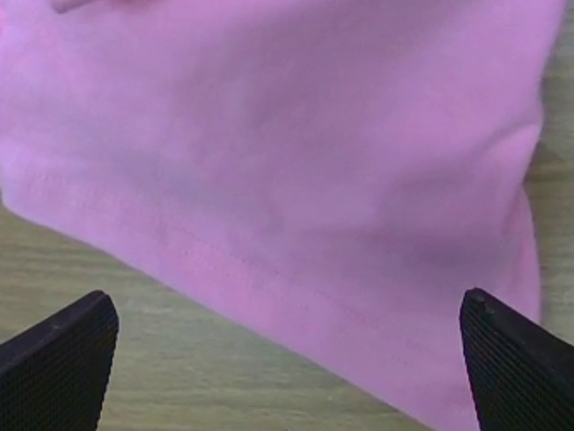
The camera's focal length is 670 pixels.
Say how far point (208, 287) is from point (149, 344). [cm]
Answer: Roughly 3.5 cm
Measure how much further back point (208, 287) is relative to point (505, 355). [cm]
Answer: Roughly 10.2 cm
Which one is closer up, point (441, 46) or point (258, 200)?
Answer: Point (441, 46)
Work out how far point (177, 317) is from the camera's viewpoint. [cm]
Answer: Roughly 23.0 cm
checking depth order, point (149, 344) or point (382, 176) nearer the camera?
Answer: Point (382, 176)
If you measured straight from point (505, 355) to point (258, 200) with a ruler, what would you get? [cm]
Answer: Roughly 10.8 cm
